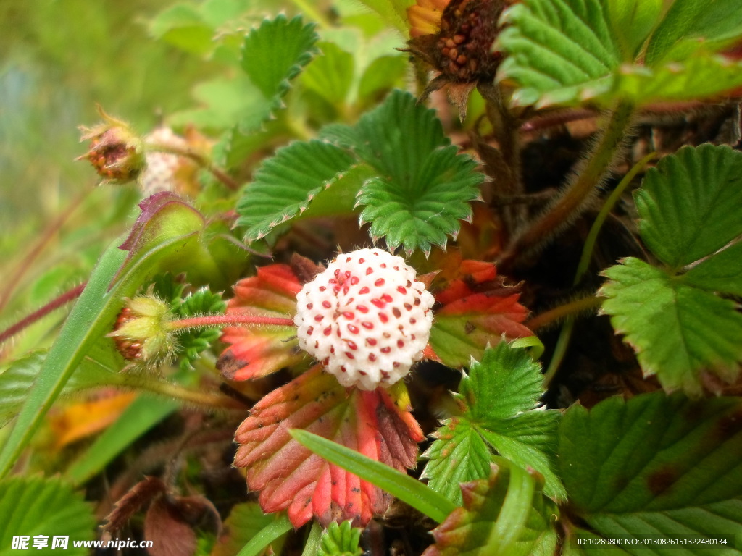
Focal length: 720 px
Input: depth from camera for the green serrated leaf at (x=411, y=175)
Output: 0.085 m
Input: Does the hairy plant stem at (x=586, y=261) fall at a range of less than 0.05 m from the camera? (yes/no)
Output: no
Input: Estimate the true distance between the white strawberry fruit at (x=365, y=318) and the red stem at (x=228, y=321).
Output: 0.016 m
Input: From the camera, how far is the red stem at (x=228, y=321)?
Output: 0.076 m
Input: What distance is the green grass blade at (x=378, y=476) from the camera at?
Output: 0.066 m
